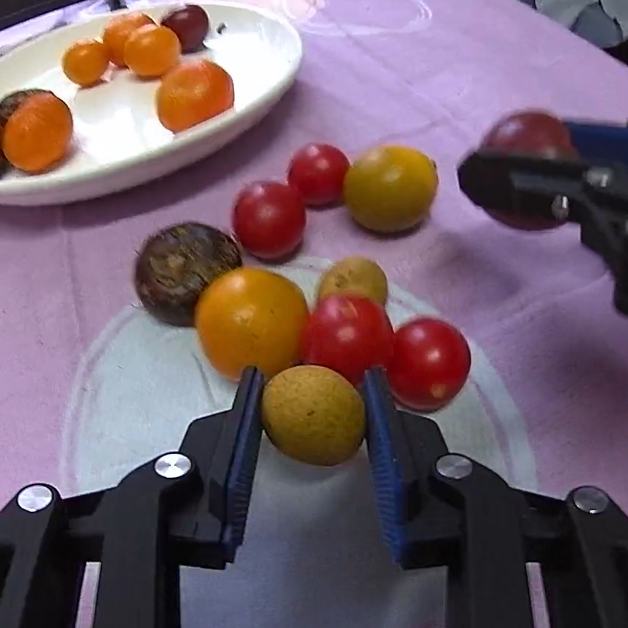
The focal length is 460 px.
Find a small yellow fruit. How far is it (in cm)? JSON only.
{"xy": [315, 418], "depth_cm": 10.0}
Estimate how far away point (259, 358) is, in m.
0.132
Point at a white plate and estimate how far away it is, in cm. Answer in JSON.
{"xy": [130, 141], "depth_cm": 23.7}
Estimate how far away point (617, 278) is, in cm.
7.5
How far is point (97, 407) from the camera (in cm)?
14.5
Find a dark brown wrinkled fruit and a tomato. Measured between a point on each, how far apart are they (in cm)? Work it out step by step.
Dark brown wrinkled fruit: pixel (179, 261), depth: about 16.2 cm
Tomato: pixel (270, 211), depth: about 17.5 cm
Gap in the image plane: about 3.8 cm
Depth gap = 17.5 - 16.2 = 1.3 cm
Total distance = sqrt(gap in the image plane^2 + depth gap^2) = sqrt(3.8^2 + 1.3^2) = 4.0 cm
